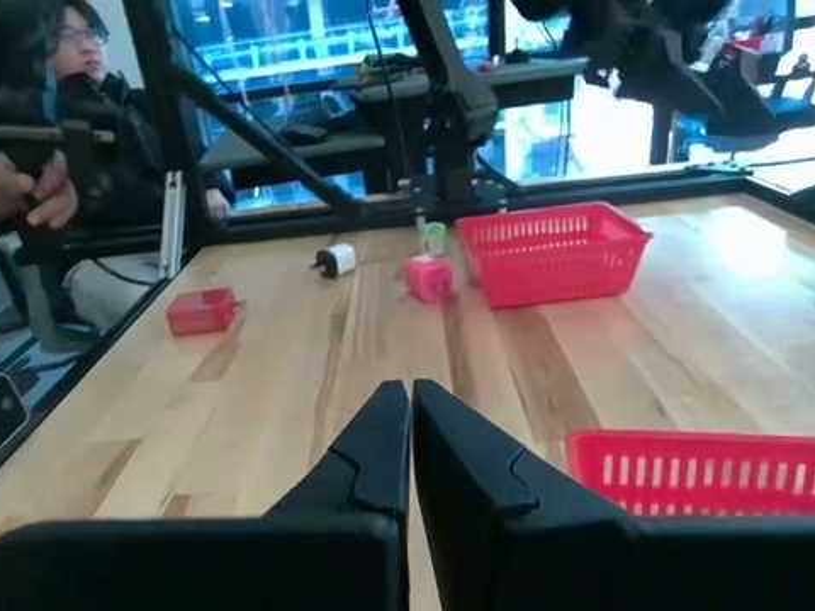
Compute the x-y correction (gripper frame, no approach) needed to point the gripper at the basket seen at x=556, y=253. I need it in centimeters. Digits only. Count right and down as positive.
[15.1, 6.8]

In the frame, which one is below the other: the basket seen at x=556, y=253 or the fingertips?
the fingertips

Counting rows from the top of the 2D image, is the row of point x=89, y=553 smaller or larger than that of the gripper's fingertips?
larger

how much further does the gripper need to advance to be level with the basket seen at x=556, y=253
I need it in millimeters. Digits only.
360

